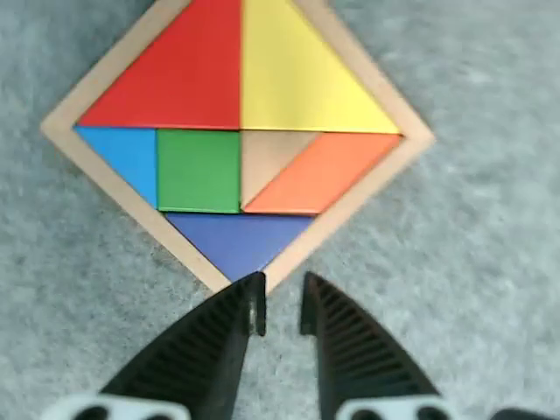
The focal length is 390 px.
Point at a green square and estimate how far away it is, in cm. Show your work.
Position in the image: (197, 161)
Endpoints: (157, 171), (239, 171)
Size in the image = 239 − 157 = 82 px
Actual size ≈ 3.6 cm
Depth = focal length × actual size / size in the image = 390 × 3.6 / 82 = 17.1 cm
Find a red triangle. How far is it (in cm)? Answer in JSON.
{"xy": [181, 85], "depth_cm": 16.6}
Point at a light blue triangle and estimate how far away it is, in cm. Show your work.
Position in the image: (127, 149)
Endpoints: (113, 169), (154, 129)
Size in the image = √((154 − 113)² + (169 − 129)²) = 57 px
Actual size ≈ 2.5 cm
Depth = focal length × actual size / size in the image = 390 × 2.5 / 57 = 17.1 cm
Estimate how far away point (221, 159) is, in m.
0.174
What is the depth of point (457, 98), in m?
0.180
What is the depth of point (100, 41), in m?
0.168
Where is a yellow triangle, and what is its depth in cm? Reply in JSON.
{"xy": [298, 87], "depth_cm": 16.9}
